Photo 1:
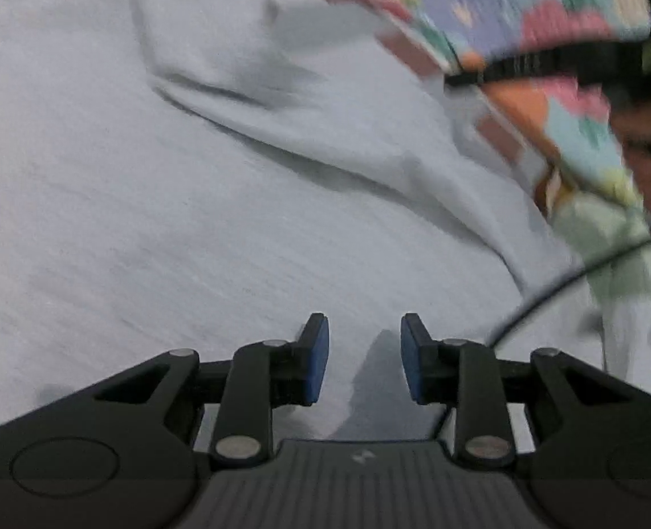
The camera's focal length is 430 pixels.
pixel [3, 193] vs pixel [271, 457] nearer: pixel [271, 457]
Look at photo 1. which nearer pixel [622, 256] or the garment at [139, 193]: the garment at [139, 193]
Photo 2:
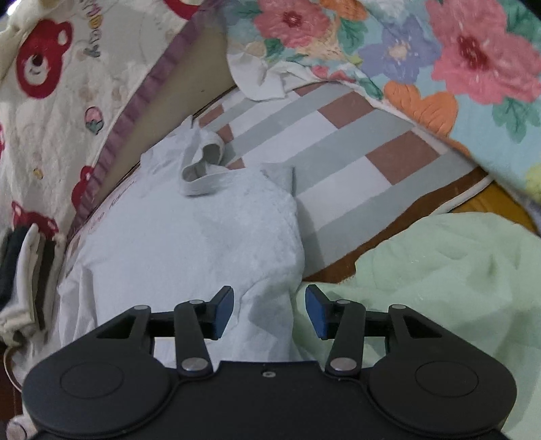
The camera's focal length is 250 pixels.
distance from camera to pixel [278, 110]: 37.4 centimeters
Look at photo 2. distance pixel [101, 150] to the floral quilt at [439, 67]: 74.8 centimeters
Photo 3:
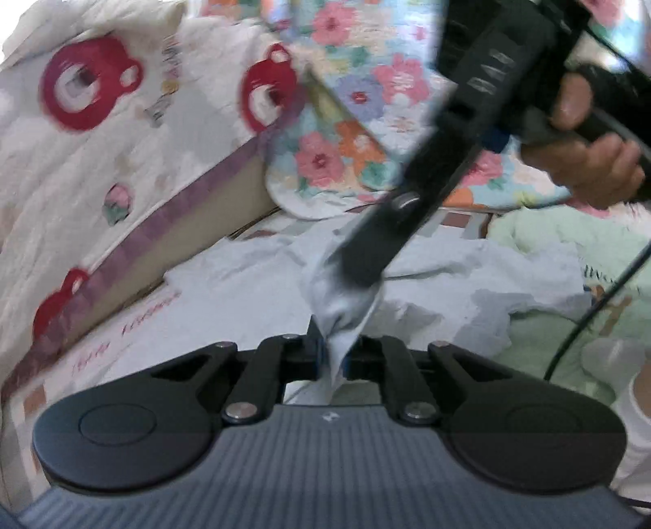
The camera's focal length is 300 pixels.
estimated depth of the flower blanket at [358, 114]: 74.6 centimeters
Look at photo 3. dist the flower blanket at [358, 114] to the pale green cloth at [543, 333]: 68.7 centimeters
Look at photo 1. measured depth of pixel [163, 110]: 19.0 centimeters
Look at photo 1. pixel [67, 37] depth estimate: 17.4 centimeters
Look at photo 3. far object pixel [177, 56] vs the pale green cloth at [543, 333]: pixel [177, 56]
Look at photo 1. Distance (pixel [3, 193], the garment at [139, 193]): 6.2 centimeters
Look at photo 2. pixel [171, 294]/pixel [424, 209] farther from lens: pixel [171, 294]
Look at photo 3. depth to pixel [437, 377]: 7.8 centimeters
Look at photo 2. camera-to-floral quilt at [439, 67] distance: 19.0 centimeters
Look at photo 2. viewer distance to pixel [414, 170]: 20.4 centimeters
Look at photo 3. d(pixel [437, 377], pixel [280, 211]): 72.5 centimeters
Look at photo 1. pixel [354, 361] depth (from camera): 17.5 centimeters
